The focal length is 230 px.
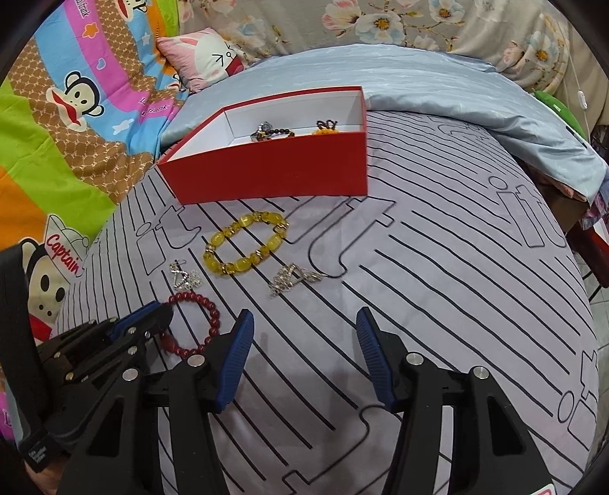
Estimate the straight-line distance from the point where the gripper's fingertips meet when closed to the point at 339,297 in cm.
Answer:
3.8

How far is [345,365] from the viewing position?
132 mm

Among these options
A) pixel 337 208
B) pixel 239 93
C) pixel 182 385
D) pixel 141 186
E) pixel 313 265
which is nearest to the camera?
pixel 182 385

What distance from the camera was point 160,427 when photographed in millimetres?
114

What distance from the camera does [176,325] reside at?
0.553 ft

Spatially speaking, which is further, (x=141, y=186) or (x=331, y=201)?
(x=141, y=186)

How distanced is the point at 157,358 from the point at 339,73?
2.140ft

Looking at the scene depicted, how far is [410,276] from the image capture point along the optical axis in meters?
0.16

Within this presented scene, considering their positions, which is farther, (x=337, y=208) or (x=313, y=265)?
(x=337, y=208)

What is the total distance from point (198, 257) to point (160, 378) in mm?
154

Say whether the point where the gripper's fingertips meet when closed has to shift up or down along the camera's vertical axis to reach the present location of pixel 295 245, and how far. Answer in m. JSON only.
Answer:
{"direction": "up", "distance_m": 0.045}

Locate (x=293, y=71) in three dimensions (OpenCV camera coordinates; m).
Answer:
(-0.036, -0.550, 0.546)

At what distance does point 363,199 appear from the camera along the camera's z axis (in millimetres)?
211

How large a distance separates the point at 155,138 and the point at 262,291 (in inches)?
19.63

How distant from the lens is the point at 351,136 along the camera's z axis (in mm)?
165

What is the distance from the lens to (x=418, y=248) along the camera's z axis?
16.8 cm

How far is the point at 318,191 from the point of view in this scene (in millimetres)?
218

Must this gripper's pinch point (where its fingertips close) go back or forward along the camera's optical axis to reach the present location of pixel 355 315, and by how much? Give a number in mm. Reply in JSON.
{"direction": "forward", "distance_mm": 21}

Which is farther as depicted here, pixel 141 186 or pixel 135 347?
pixel 141 186

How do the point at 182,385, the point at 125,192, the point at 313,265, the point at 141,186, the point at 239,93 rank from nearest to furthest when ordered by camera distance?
the point at 182,385
the point at 313,265
the point at 141,186
the point at 125,192
the point at 239,93

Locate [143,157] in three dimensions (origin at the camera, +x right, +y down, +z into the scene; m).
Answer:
(-0.364, -0.222, 0.403)

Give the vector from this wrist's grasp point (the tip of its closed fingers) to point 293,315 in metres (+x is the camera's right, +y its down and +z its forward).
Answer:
(-0.009, 0.004, 0.029)

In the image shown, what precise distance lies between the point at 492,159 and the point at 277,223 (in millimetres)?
290

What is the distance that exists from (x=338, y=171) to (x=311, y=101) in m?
0.19

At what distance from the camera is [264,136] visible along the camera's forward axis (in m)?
0.32

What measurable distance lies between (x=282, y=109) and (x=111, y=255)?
0.33m

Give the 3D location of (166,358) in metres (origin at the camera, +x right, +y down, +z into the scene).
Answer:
(-0.111, 0.082, 0.152)
